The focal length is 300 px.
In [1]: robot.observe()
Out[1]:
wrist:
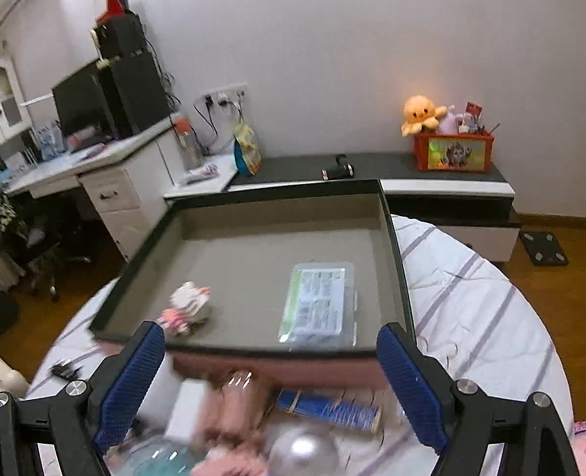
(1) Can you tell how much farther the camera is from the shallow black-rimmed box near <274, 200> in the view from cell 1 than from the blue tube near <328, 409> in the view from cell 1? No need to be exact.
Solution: Seen from the camera, the shallow black-rimmed box near <274, 200> in the view from cell 1 lies further off than the blue tube near <328, 409> in the view from cell 1 by about 196 millimetres.
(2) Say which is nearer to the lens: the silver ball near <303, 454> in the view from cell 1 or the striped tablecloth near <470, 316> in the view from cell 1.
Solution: Between the silver ball near <303, 454> in the view from cell 1 and the striped tablecloth near <470, 316> in the view from cell 1, the one closer to the camera is the silver ball.
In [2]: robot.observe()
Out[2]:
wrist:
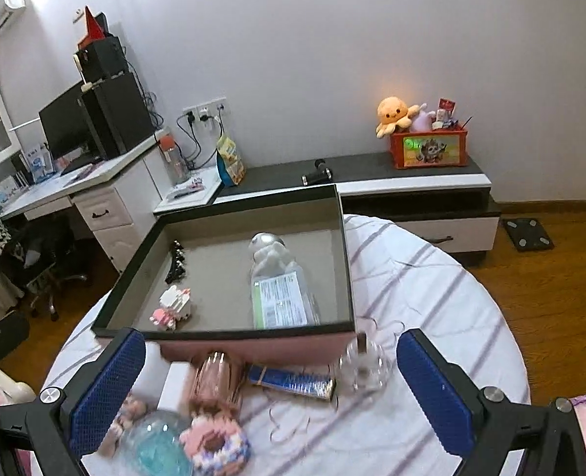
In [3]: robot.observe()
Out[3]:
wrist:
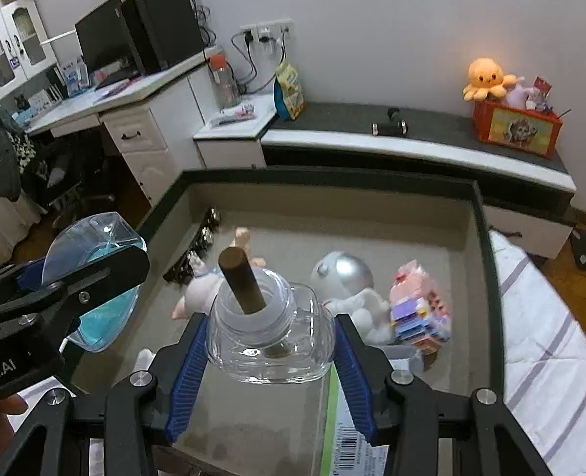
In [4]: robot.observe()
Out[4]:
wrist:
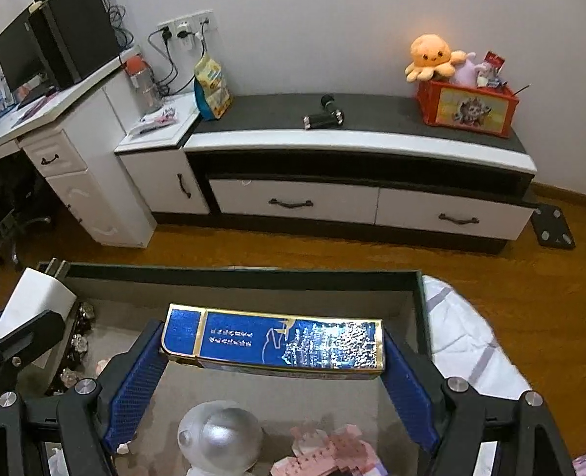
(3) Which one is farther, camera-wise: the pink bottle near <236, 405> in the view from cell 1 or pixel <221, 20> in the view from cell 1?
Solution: Of the two, the pink bottle near <236, 405> in the view from cell 1 and pixel <221, 20> in the view from cell 1, the farther is pixel <221, 20> in the view from cell 1.
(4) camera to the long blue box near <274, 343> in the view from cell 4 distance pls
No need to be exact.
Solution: The distance between the lens and the long blue box near <274, 343> in the view from cell 4 is 94 millimetres.
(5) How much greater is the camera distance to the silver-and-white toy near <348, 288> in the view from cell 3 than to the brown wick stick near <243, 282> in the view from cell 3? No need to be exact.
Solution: Relative to the camera, the silver-and-white toy near <348, 288> in the view from cell 3 is deeper than the brown wick stick near <243, 282> in the view from cell 3 by 91 millimetres.
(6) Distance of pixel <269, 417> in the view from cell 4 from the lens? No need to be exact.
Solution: The distance from the camera to pixel <269, 417> in the view from cell 4 is 157 millimetres.
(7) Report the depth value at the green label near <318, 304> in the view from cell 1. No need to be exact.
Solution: Along the camera's viewing axis, the green label near <318, 304> in the view from cell 1 is 244 millimetres out.
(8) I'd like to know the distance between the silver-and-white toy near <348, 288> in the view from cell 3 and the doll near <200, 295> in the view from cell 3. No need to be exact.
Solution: The direct distance between the silver-and-white toy near <348, 288> in the view from cell 3 and the doll near <200, 295> in the view from cell 3 works out to 101 millimetres.
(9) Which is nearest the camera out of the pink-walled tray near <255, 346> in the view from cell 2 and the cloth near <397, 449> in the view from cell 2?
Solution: Between the cloth near <397, 449> in the view from cell 2 and the pink-walled tray near <255, 346> in the view from cell 2, the nearer to the camera turns out to be the cloth.
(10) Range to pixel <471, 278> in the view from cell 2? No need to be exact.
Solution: The z-distance from the camera to pixel <471, 278> in the view from cell 2 is 298 millimetres.
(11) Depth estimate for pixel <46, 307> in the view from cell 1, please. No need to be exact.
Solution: The camera depth at pixel <46, 307> in the view from cell 1 is 1399 millimetres.
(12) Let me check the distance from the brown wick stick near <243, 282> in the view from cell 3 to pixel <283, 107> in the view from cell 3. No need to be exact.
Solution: As the crow flies, the brown wick stick near <243, 282> in the view from cell 3 to pixel <283, 107> in the view from cell 3 is 1172 millimetres.
